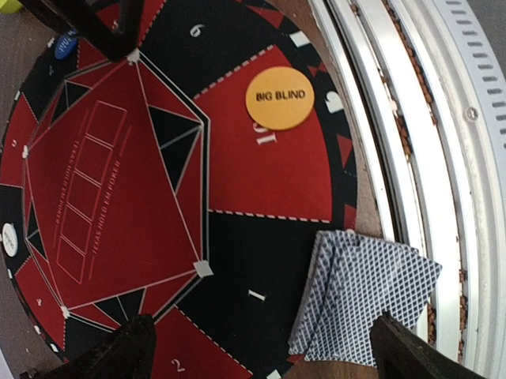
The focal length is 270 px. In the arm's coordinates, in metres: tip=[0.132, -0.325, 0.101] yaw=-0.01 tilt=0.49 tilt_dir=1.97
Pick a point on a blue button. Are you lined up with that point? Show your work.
Blue button: pixel (67, 43)
Spot straight below the gripper: (291, 272)
Error right in the image: about -0.258 m
Error up in the image: about 0.244 m
Image right, in the arm's axes = (cos(yaw), sin(yaw)) = (cos(-0.01), sin(-0.01)) = (1.000, -0.010)
Image up, in the arm's axes = (-sin(yaw), cos(yaw)) = (0.010, 1.000)
Move = error right * image right + error up * image up = -0.258 * (1.000, -0.010) + 0.244 * (0.010, 1.000) = (-0.256, 0.247) m
Goal = tip + move = (0.132, -0.325) + (-0.256, 0.247) = (-0.124, -0.078) m
Length of the move = sqrt((-0.256)^2 + 0.247^2) = 0.356 m
Lined up (within 0.02 m)? 0.356 >= 0.02, so no
